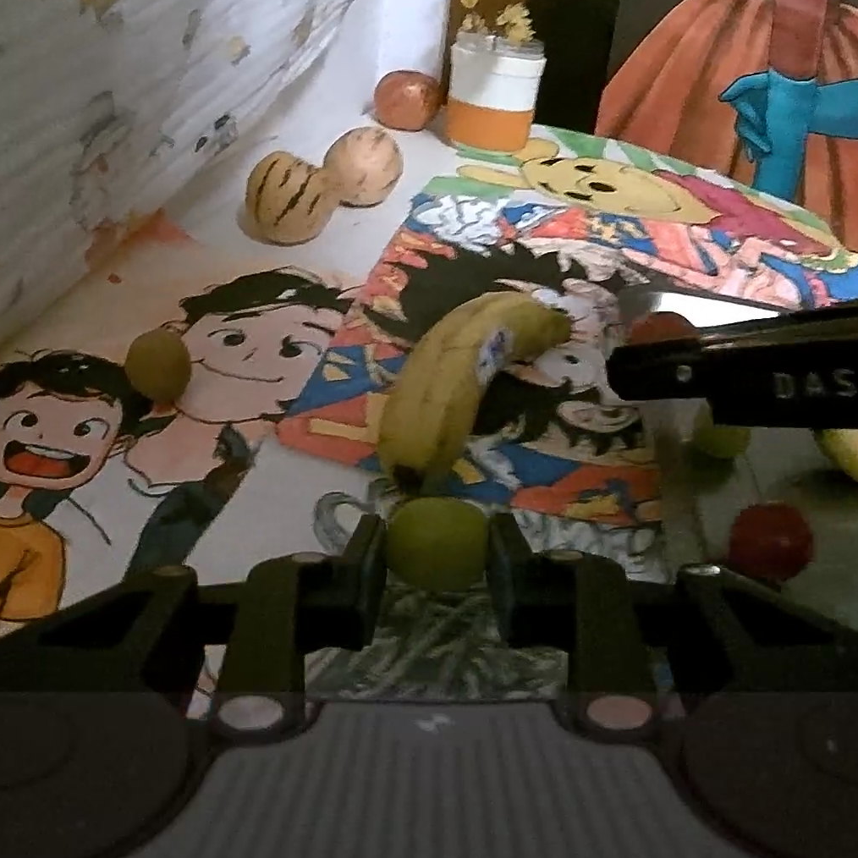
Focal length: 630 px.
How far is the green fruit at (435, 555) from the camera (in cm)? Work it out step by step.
Actual size ~ 2.2 cm
Opposite edges: (434, 591), (439, 498)
Size in pixels = sqrt((439 - 434)**2 + (591 - 498)**2) = 93 px
Distance from the camera = focal length * actual size / size in pixels = 630 * 2.2 / 93 = 14.9 cm
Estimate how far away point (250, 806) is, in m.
0.044
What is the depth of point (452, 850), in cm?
4.1
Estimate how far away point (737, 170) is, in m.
0.763
